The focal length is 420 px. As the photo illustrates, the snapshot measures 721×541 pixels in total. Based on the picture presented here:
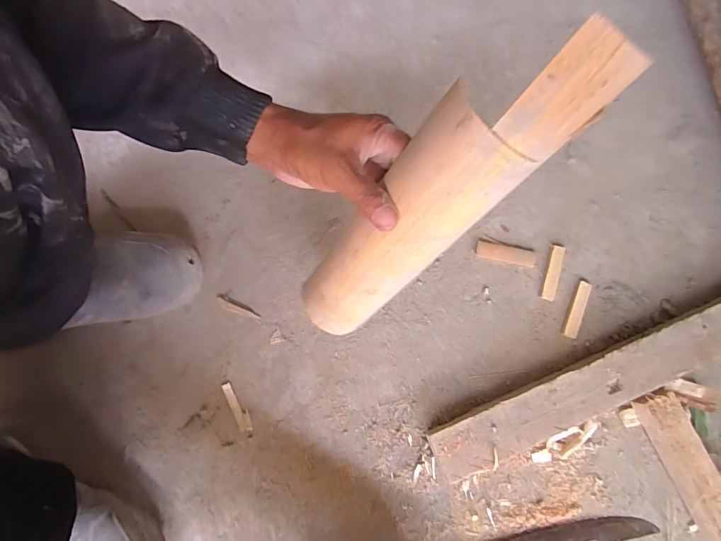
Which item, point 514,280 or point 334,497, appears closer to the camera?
point 334,497

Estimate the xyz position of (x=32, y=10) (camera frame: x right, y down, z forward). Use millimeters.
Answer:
(-210, -167, 268)

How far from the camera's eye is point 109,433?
1.553 ft

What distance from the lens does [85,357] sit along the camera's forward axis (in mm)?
490

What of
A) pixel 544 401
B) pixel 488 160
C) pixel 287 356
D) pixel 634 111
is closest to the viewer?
pixel 488 160

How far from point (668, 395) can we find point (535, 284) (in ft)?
0.589

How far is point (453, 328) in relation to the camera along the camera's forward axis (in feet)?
1.669

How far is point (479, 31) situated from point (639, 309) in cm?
42.6

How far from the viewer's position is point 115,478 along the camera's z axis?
0.463m

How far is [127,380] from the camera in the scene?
488 millimetres

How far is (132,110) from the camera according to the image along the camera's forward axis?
1.008 ft

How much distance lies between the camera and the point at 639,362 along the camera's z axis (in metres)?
0.460

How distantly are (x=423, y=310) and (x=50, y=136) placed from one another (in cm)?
39.7

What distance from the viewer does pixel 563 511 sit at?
45.8 centimetres

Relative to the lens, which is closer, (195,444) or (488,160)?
(488,160)

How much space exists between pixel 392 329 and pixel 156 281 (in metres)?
0.278

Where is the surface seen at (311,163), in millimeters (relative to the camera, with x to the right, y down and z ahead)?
(-38, -83, 321)

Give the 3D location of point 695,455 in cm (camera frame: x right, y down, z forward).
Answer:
(35.6, 19.7, 44.3)

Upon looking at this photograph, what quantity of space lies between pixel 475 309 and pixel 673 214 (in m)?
0.288

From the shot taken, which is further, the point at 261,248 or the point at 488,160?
the point at 261,248

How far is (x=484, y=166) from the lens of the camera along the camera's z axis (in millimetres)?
275

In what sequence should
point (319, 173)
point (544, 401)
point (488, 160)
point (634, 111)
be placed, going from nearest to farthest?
point (488, 160), point (319, 173), point (544, 401), point (634, 111)

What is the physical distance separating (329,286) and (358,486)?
9.39 inches
